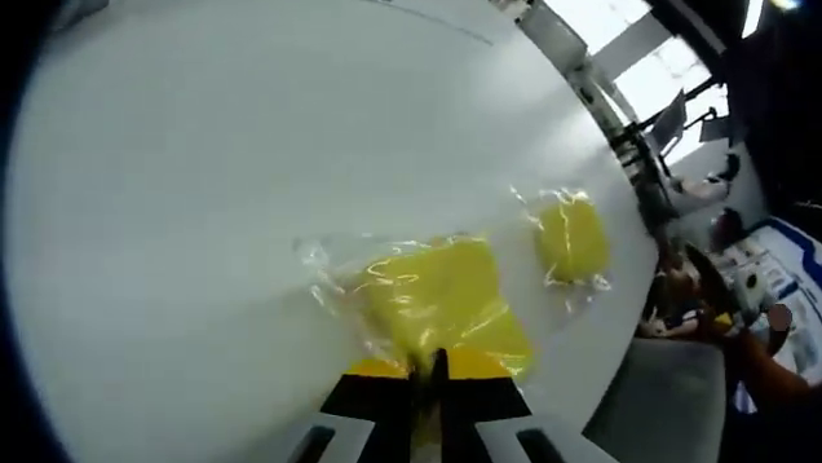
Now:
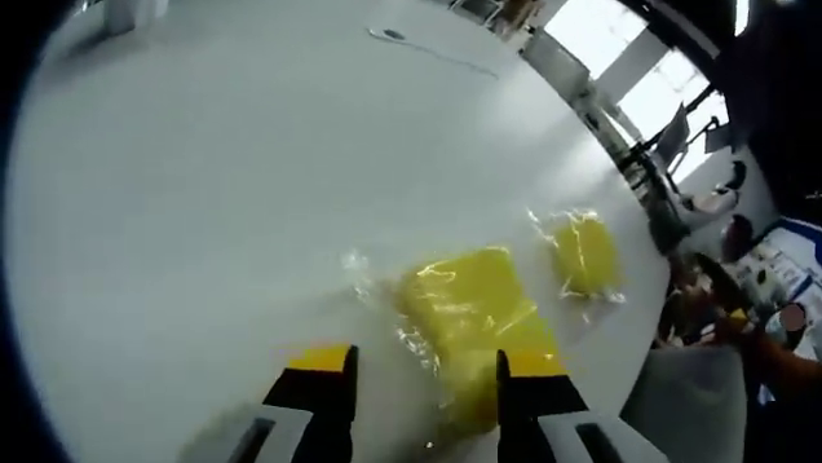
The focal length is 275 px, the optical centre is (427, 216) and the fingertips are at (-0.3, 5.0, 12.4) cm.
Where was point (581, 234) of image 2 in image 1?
[569, 219]
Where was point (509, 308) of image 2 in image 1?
[479, 307]
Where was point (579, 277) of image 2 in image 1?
[564, 264]
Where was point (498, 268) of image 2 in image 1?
[473, 261]
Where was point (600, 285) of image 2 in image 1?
[585, 272]
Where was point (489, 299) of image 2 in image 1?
[457, 297]
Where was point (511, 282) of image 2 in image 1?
[488, 274]
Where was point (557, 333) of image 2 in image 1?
[538, 322]
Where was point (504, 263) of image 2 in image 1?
[482, 253]
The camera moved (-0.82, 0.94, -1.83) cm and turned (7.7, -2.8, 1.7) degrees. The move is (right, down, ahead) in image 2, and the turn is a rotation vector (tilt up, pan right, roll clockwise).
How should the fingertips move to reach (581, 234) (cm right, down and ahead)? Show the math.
In image 1: (569, 219)
Lens distortion: too large to triangulate
Estimated depth: about 22.9 cm
Right of the camera: about 14.6 cm
Down from the camera: about 1.7 cm
From the fingertips = (right, down, depth) - fingertips = (14.6, 1.7, 22.9) - (-0.3, 5.0, 12.4) = (14.9, -3.3, 10.5) cm
If I closed now, would that point be between the fingertips? no
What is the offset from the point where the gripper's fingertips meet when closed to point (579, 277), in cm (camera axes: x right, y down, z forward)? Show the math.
In image 1: (564, 264)
Lens distortion: too large to triangulate
Estimated depth: about 22.2 cm
Right of the camera: about 14.2 cm
Down from the camera: about 5.6 cm
From the fingertips = (right, down, depth) - fingertips = (14.2, 5.6, 22.2) - (-0.3, 5.0, 12.4) = (14.5, 0.6, 9.8) cm
If I closed now, would that point be between the fingertips? no
